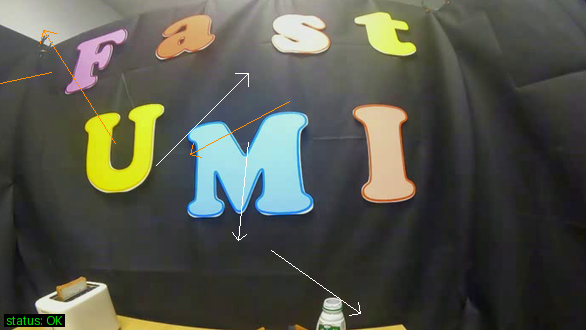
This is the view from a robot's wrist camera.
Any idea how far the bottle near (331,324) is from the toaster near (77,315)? 57.9 centimetres
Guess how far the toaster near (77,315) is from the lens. 39.7 centimetres
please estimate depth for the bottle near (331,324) 43.2 centimetres
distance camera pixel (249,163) 72.2 centimetres
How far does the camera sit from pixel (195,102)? 78.0 centimetres
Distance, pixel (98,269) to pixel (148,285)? 20.0 centimetres
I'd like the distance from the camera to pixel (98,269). 66.9 centimetres
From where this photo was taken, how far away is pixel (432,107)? 75.6 centimetres
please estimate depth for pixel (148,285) 66.8 centimetres
